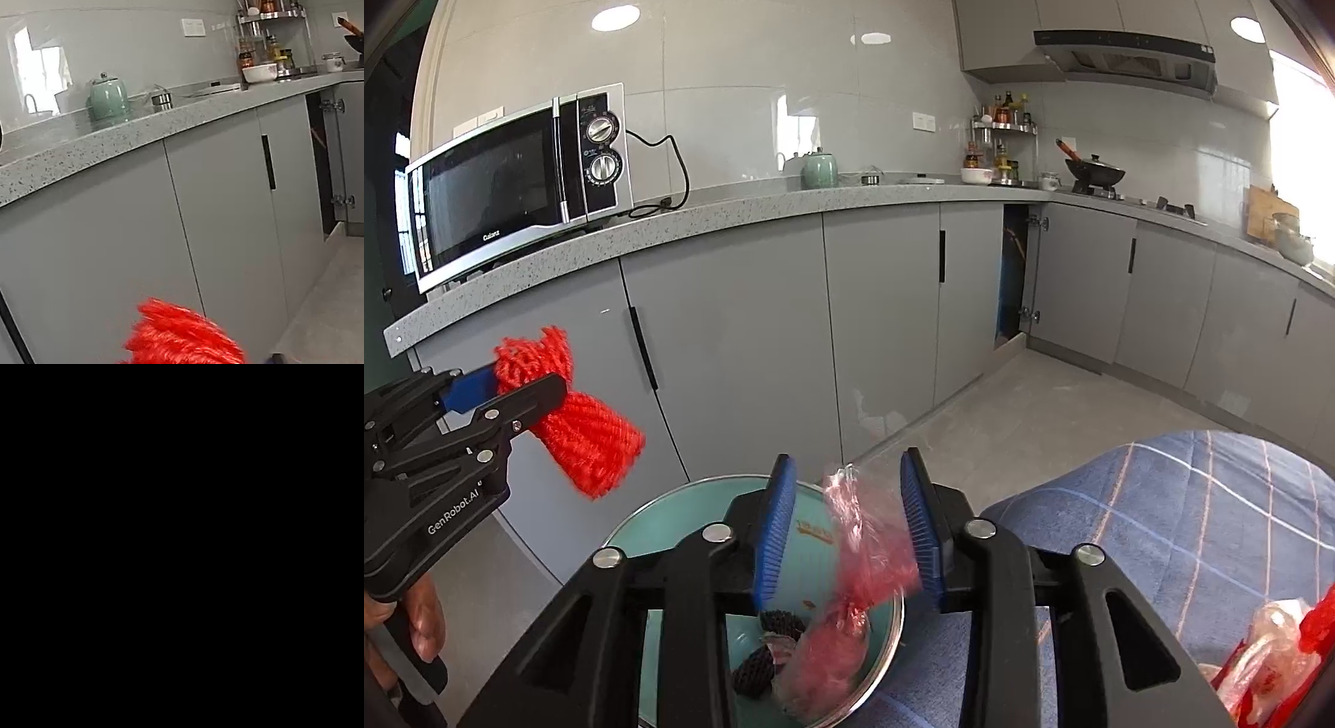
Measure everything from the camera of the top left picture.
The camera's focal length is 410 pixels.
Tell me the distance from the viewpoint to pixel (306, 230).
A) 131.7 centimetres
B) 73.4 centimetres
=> A
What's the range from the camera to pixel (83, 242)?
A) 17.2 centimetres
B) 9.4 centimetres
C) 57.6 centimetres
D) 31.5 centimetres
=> C
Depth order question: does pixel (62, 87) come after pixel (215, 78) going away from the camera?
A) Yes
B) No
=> B
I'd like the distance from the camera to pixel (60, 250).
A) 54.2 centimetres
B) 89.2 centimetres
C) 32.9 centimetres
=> A
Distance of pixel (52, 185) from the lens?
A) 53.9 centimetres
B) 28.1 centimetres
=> A
